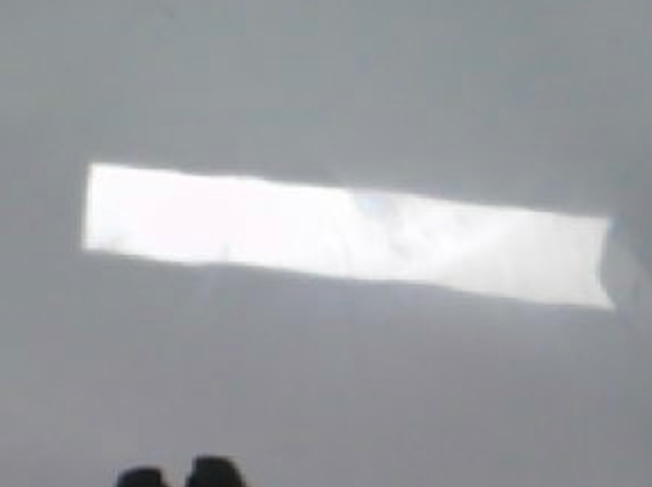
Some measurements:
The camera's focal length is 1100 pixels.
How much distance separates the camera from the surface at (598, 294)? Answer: roughly 25.4 centimetres
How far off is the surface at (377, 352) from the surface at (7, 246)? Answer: roughly 8.6 centimetres
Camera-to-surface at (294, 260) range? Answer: roughly 25.0 centimetres
